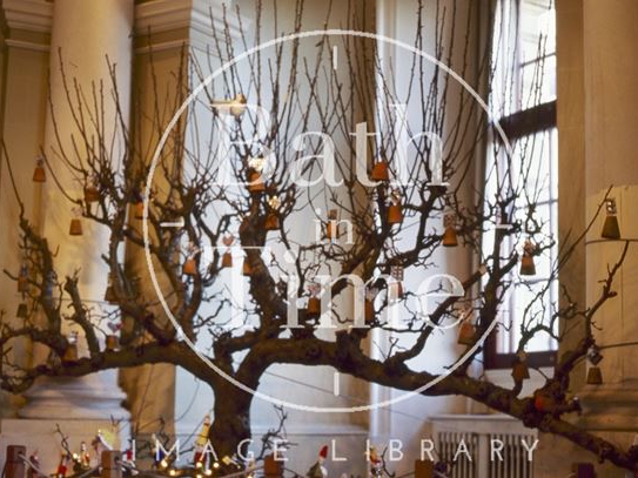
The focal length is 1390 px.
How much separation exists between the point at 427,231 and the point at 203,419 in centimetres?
258

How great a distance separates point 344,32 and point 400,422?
3392 millimetres

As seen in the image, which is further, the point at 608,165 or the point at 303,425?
the point at 303,425

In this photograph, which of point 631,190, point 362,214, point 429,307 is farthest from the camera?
point 429,307

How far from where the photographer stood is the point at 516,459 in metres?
11.0

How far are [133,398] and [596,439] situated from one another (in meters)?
4.81

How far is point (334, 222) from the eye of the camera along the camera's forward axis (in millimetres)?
9484

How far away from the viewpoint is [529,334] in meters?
8.25

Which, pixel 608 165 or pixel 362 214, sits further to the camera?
pixel 362 214

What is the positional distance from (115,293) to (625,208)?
3.96m

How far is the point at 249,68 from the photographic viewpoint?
39.8 ft

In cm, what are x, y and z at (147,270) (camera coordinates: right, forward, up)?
(-142, 1156, -26)

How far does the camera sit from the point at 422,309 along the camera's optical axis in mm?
11390

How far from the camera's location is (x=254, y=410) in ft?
38.8

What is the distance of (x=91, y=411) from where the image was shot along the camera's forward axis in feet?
36.0

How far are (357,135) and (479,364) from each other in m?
2.41

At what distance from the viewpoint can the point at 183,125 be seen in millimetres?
11465

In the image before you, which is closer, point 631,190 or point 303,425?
point 631,190

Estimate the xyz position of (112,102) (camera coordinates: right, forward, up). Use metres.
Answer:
(-1.69, 11.42, 1.12)

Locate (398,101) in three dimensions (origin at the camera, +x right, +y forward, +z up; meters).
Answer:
(0.68, 11.86, 1.17)

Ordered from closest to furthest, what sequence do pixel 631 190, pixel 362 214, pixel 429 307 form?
pixel 631 190 < pixel 362 214 < pixel 429 307

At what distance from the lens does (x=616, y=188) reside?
324 inches

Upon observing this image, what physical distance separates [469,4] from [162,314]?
12.7ft
